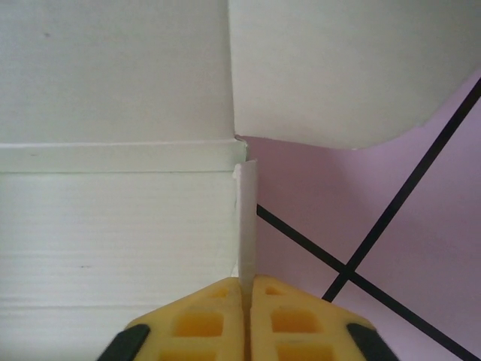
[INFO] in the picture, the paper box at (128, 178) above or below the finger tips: Above.
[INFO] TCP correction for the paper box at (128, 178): Left by 51 mm, then up by 17 mm.
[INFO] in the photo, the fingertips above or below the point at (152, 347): Above.
